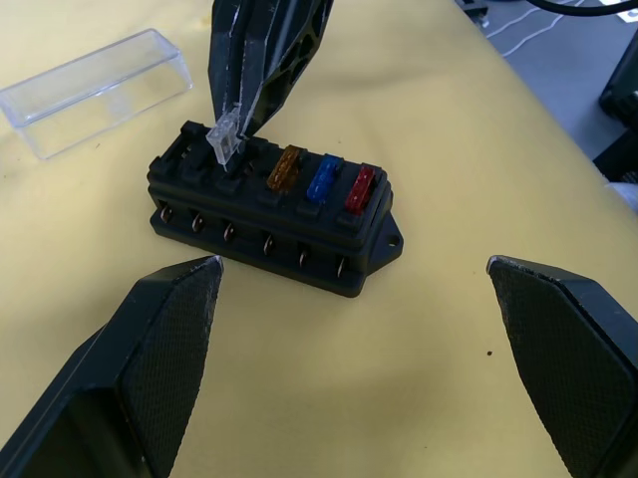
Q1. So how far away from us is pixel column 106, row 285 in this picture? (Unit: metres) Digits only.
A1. 0.162

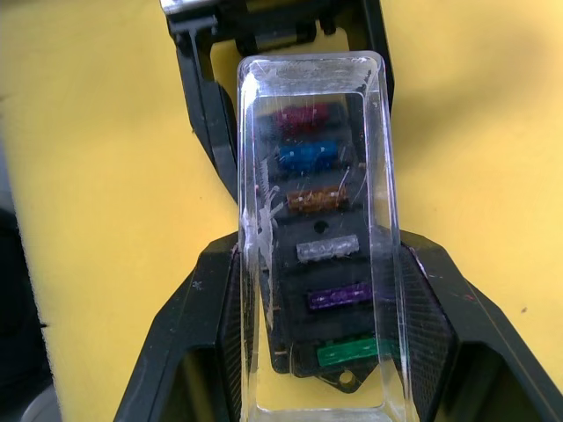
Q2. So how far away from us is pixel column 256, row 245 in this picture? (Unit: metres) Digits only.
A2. 0.092

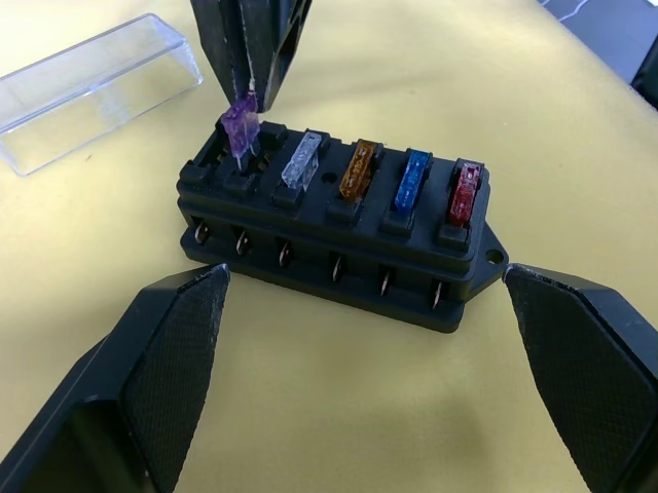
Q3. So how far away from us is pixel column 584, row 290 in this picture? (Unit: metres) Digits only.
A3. 0.074

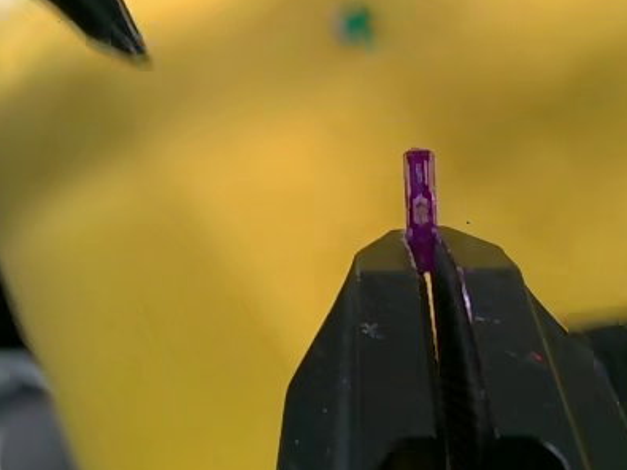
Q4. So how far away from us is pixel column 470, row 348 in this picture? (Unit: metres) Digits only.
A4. 0.066

